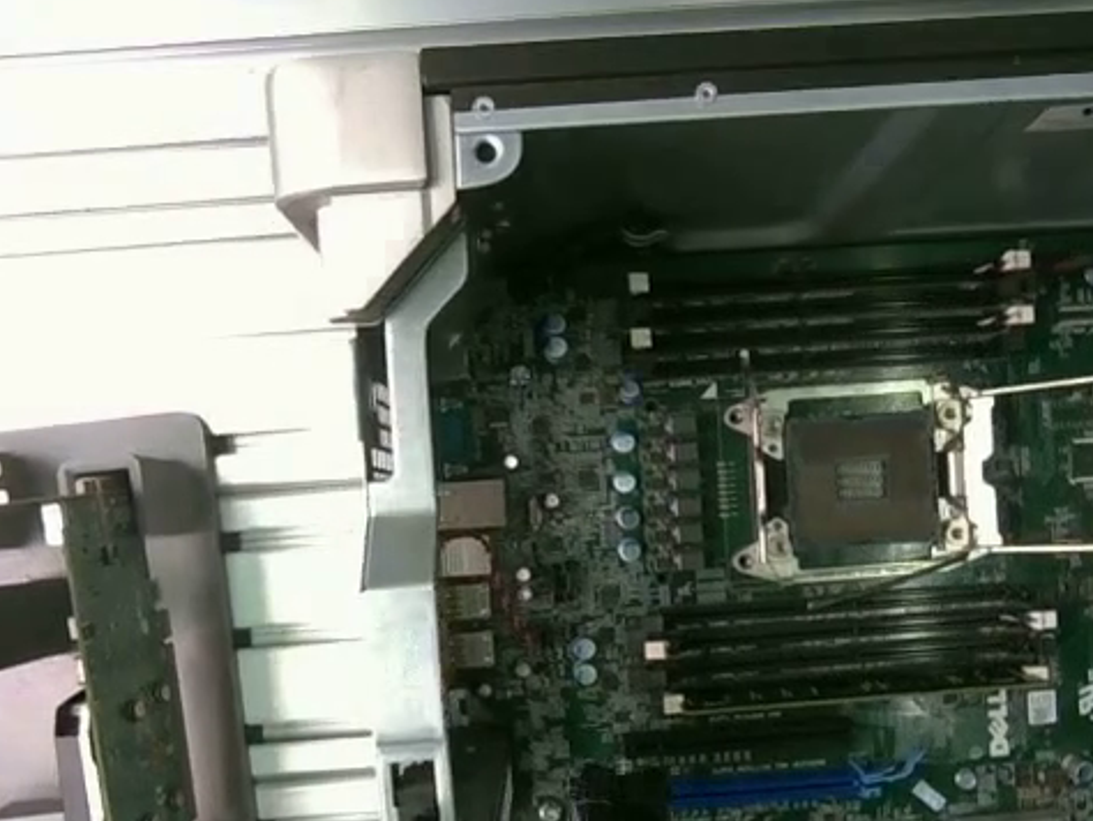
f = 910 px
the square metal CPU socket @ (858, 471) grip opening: 2.3 in
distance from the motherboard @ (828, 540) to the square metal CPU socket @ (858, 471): 1.2 in
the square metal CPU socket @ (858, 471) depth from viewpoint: 13.9 in
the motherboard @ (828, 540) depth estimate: 13.9 in
